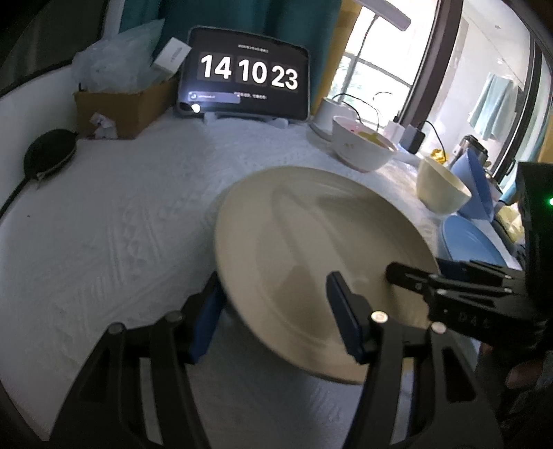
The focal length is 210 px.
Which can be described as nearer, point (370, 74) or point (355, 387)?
point (355, 387)

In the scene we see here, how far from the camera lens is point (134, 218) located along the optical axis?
139mm

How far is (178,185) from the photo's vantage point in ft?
0.586

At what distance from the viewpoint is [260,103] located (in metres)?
0.334

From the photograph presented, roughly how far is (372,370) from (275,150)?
27.1cm

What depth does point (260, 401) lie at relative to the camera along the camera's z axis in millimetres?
79

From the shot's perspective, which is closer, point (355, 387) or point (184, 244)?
point (355, 387)

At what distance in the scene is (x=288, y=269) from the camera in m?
0.140

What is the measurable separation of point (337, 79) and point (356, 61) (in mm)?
278

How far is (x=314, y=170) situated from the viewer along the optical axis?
20.5cm

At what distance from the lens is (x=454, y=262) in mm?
140

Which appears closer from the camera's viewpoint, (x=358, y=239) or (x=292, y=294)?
(x=292, y=294)

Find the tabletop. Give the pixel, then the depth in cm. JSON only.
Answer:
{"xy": [120, 213], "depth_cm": 13.8}

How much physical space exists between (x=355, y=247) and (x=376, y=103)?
90.45 inches

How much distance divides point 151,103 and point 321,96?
361 millimetres

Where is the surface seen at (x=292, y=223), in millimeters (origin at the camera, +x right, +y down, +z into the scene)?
(14, 1, 174)

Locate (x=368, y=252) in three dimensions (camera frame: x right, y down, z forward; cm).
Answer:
(8.4, 2.7, 17.5)

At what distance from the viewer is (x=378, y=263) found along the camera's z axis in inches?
6.67
